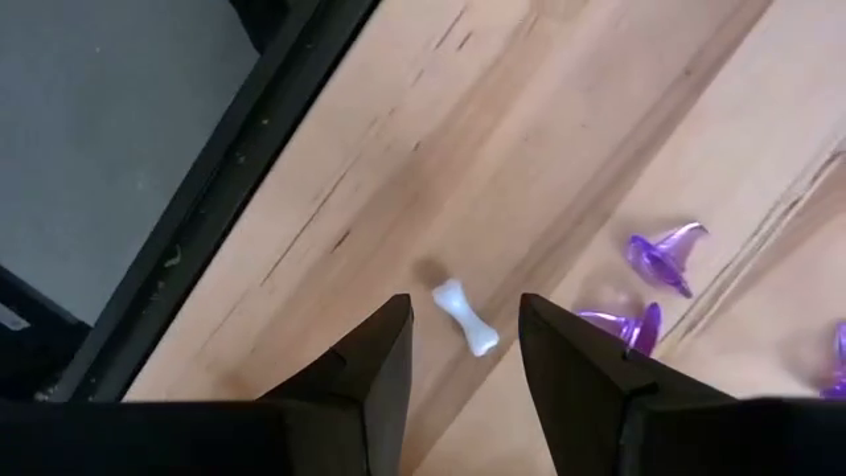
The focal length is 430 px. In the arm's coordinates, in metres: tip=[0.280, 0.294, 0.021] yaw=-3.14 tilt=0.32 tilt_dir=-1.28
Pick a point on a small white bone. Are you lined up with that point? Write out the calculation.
Small white bone: at (451, 299)
Where the gripper would land: (472, 293)
Gap right in the image ≈ -0.006 m
Gap up in the image ≈ -0.002 m
Image right, in the arm's axes = (cos(yaw), sin(yaw)) = (cos(-3.14), sin(-3.14)) = (-1.000, -0.002)
Image up, in the arm's axes = (-sin(yaw), cos(yaw)) = (0.002, -1.000)
Move = gap right · image right + gap up · image up = -0.006 · (-1.000, -0.002) + (-0.002) · (0.002, -1.000) = (0.006, 0.002) m
New position = tip + move = (0.280, 0.294) + (0.006, 0.002) = (0.286, 0.296) m
Distance to move = √(0.006² + 0.002²) = 0.006 m
Lined up (within 0.02 m)? 0.006 < 0.02, so yes
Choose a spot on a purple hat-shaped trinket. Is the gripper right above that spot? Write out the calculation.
Purple hat-shaped trinket: at (656, 258)
Where the gripper would land: (472, 293)
Gap right in the image ≈ 0.056 m
Gap up in the image ≈ 0.011 m
Image right, in the arm's axes = (cos(yaw), sin(yaw)) = (cos(-3.14), sin(-3.14)) = (-1.000, -0.002)
Image up, in the arm's axes = (-sin(yaw), cos(yaw)) = (0.002, -1.000)
Move = gap right · image right + gap up · image up = 0.056 · (-1.000, -0.002) + 0.011 · (0.002, -1.000) = (-0.056, -0.011) m
New position = tip + move = (0.280, 0.294) + (-0.056, -0.011) = (0.224, 0.283) m
Distance to move = √((-0.056)² + (-0.011)²) = 0.057 m
Lined up (within 0.02 m)? 0.057 ≥ 0.02, so no
